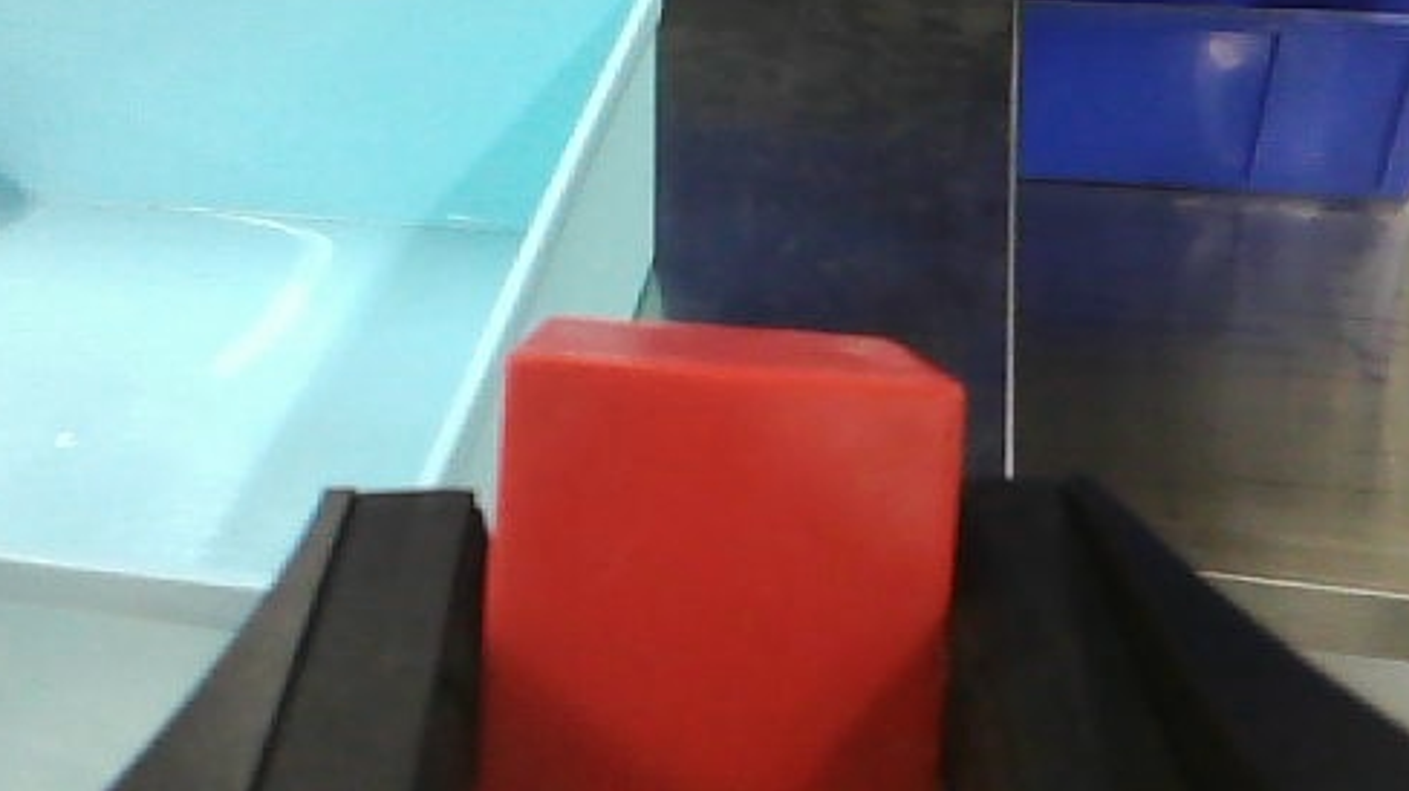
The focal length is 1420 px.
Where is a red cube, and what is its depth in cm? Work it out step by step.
Position in the image: (731, 500)
Endpoints: (492, 564), (947, 596)
Size in the image = √((947 − 492)² + (596 − 564)²) = 456 px
True size ≈ 3.3 cm
Distance = focal length × true size ÷ size in the image = 1420 × 3.3 ÷ 456 = 10.3 cm
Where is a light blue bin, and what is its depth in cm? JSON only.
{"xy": [269, 189], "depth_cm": 47.6}
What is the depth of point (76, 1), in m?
0.451
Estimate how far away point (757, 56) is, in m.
0.559
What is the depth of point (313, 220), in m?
0.477
